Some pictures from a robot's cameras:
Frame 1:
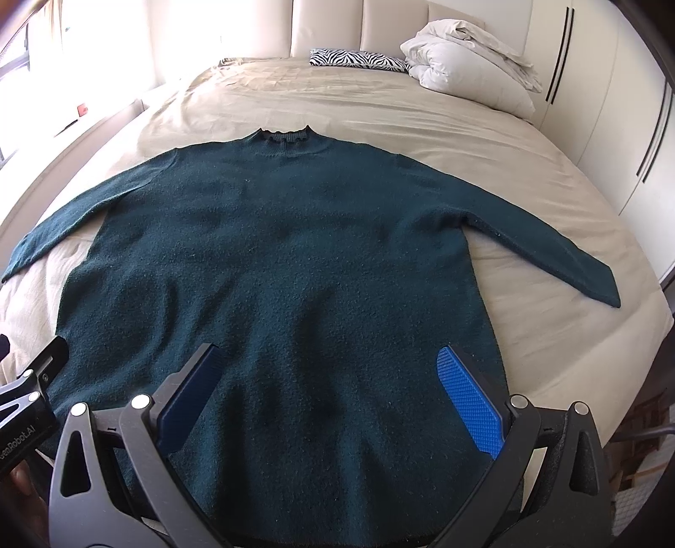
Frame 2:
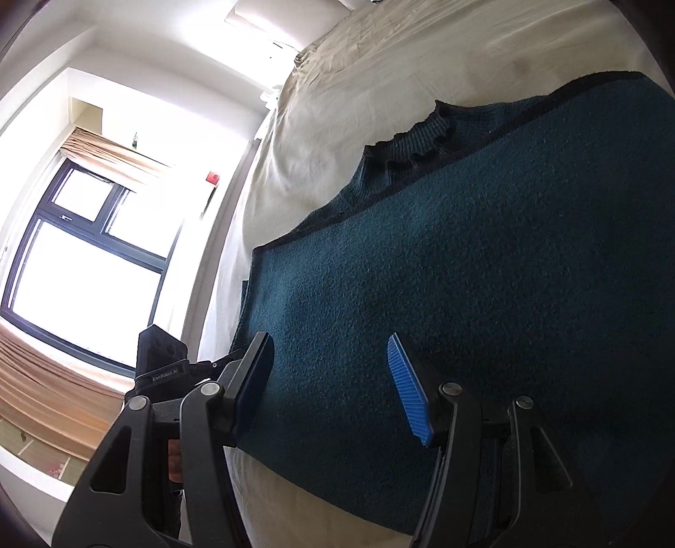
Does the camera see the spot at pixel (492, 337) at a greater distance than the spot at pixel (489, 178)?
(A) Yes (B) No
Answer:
B
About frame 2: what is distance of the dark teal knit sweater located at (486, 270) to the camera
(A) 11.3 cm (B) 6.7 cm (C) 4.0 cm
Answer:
A
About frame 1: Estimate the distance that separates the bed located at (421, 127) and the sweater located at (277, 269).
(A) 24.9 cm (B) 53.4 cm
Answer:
B
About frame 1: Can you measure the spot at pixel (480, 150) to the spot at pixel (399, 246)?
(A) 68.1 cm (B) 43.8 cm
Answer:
B
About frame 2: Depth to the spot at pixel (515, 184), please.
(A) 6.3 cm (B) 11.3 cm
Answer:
B
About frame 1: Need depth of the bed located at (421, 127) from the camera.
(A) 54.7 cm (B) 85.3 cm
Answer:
A
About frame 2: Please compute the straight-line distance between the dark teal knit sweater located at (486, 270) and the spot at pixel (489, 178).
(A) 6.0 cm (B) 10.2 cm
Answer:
A
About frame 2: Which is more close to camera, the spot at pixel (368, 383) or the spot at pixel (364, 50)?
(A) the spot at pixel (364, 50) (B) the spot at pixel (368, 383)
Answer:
B
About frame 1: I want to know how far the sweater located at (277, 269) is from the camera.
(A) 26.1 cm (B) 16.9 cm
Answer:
A
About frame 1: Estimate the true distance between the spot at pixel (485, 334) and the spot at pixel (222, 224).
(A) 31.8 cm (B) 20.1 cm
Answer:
A
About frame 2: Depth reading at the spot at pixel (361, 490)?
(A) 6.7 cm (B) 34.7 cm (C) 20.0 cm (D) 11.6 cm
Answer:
D
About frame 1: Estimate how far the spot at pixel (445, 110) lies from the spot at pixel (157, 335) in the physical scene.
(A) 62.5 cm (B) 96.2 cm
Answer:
B
